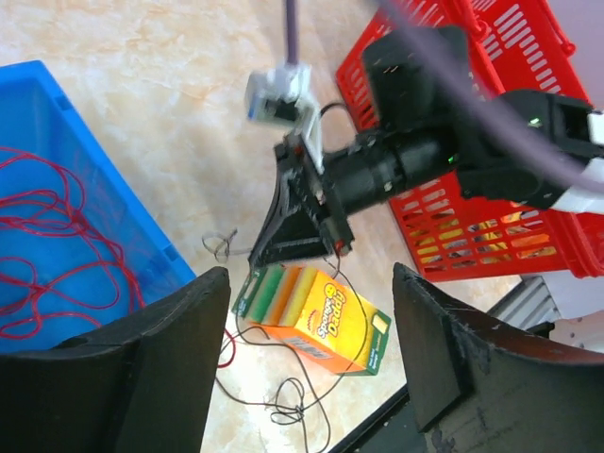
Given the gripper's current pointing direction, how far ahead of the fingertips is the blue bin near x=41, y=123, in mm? 172
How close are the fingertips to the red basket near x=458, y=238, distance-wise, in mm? 408
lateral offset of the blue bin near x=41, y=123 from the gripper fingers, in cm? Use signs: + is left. +21.9
